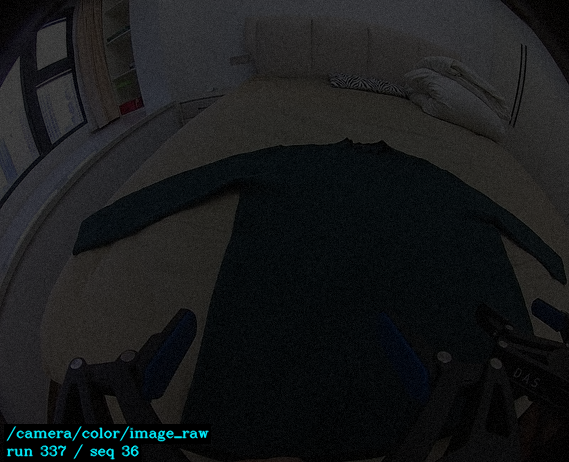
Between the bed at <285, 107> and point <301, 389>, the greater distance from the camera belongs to the bed at <285, 107>.
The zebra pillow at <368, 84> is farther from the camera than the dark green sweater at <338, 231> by 86 cm.
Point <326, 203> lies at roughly 31 cm from the camera.
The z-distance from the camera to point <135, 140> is 104 cm.
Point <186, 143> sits 49 cm from the camera.
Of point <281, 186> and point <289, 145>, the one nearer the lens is point <281, 186>.
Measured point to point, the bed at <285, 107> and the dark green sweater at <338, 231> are 65 cm apart.
